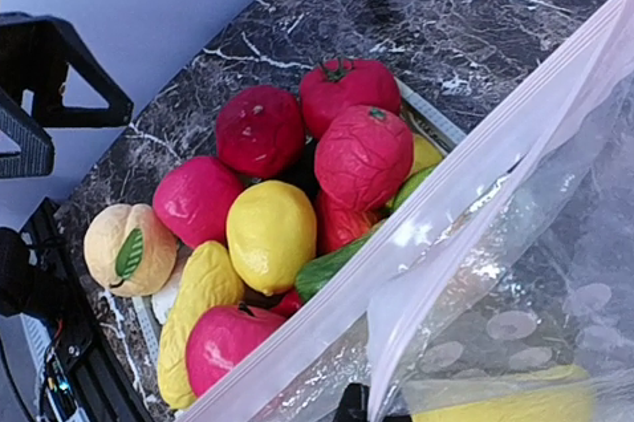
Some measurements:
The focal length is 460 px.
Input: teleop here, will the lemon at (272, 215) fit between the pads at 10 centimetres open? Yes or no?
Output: Yes.
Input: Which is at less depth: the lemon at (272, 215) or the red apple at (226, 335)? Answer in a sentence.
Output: The red apple is closer.
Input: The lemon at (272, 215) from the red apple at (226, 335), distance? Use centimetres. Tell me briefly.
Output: 8.9 centimetres
